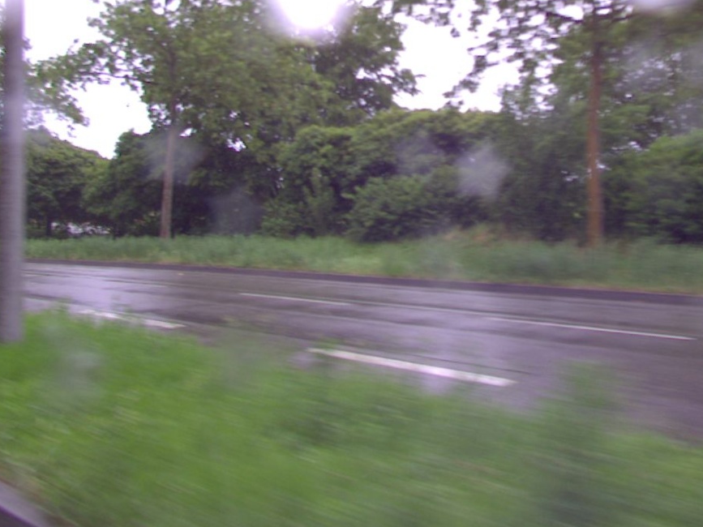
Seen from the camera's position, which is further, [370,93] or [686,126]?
[370,93]

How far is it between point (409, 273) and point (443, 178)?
12.2m

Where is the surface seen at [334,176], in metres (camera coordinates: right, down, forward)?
(-0.65, -3.55, 34.12)

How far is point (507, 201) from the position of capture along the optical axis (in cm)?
2436

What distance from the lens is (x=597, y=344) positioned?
14216mm

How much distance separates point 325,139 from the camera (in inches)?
1366

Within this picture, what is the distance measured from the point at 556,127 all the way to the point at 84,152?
36.7m

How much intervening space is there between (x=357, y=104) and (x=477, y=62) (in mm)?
25023

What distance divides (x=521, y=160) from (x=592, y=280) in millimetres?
12564

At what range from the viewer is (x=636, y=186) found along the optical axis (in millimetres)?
22957

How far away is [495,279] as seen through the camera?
15.2m

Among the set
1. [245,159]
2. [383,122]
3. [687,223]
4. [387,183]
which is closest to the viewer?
[687,223]

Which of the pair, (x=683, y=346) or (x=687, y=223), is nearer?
(x=683, y=346)

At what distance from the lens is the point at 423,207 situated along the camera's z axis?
28.5 metres

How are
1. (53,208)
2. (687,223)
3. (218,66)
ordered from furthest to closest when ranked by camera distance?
1. (53,208)
2. (218,66)
3. (687,223)

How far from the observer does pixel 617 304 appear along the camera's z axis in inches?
504

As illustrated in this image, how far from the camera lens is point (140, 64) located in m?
28.6

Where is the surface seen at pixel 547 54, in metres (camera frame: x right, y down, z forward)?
(4.38, -4.51, 17.39)

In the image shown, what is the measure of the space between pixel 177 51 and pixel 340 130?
1080cm

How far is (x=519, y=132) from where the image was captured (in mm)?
23509

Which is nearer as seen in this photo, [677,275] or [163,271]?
[677,275]

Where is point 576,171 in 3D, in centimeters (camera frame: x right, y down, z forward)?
(696, -273, 2422)

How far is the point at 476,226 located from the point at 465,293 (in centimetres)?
1344
